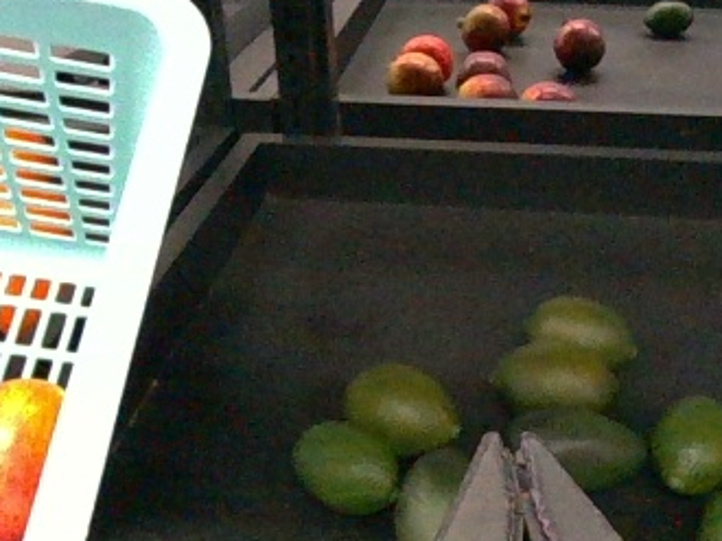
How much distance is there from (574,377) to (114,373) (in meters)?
0.428

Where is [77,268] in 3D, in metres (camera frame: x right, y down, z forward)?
(-0.160, -0.001, 0.505)

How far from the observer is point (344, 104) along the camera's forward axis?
1.048 metres

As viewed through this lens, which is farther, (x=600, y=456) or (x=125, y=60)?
(x=600, y=456)

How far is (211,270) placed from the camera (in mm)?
845

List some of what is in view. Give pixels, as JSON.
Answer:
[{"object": "dark shelf tray", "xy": [373, 268]}]

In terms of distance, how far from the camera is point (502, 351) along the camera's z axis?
733 millimetres

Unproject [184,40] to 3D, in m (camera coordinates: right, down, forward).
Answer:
(-0.069, -0.091, 0.349)

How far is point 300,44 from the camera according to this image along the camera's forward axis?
93.3 centimetres

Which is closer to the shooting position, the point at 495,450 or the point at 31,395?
the point at 495,450

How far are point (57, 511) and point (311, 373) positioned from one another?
449mm

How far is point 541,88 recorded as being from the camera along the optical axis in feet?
3.609

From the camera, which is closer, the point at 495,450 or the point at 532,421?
the point at 495,450

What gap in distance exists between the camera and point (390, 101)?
1039 millimetres

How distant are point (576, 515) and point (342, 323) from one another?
0.698 meters

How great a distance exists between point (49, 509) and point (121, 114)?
194 millimetres

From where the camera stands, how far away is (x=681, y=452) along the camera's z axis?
1.912 feet

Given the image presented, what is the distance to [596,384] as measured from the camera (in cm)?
64.3
